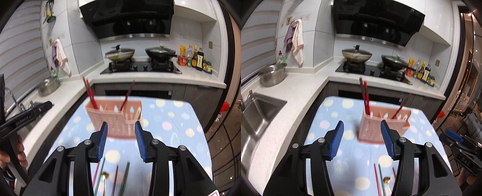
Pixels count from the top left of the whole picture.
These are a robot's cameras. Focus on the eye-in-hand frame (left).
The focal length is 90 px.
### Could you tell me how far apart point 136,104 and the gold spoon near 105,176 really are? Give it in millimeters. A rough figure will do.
About 263 mm.

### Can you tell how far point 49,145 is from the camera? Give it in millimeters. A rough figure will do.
About 339 mm.

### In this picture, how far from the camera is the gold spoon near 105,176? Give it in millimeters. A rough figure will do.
About 217 mm.

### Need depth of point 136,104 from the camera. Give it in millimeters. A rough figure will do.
About 307 mm.

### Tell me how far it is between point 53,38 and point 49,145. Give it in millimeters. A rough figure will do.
About 959 mm.

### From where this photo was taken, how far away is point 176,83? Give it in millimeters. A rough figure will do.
About 624 mm.

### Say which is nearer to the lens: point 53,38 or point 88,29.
Point 53,38.

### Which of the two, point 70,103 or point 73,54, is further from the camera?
Point 73,54.

